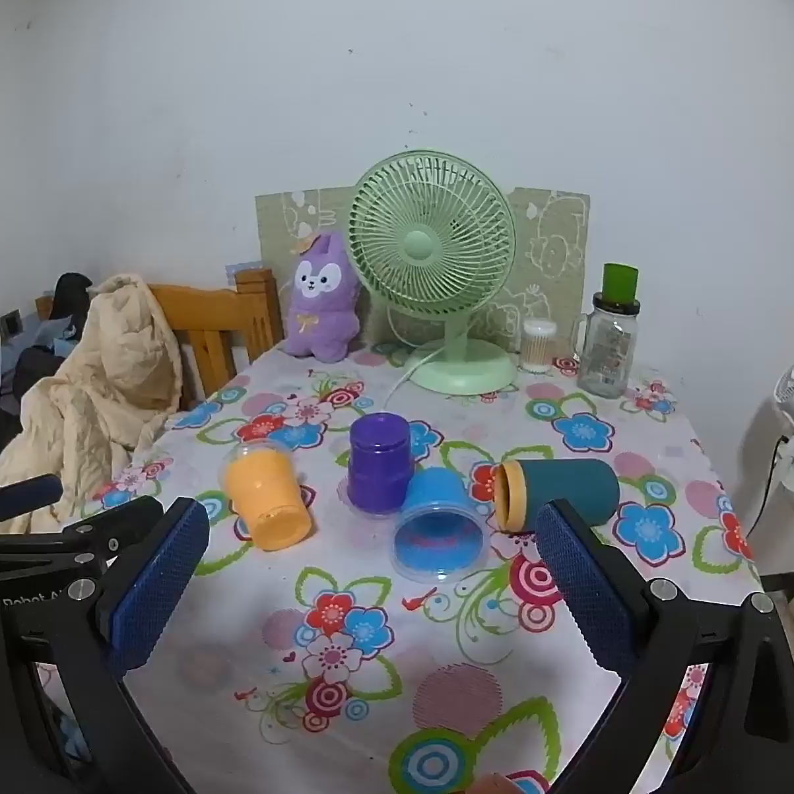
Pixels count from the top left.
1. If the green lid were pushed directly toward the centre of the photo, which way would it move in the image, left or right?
left
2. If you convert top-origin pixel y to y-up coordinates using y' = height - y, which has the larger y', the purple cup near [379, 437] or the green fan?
the green fan
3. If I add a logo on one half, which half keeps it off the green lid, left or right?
left
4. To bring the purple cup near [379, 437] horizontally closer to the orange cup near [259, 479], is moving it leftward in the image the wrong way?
no
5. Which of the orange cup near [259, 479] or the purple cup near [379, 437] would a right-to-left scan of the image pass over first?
the purple cup
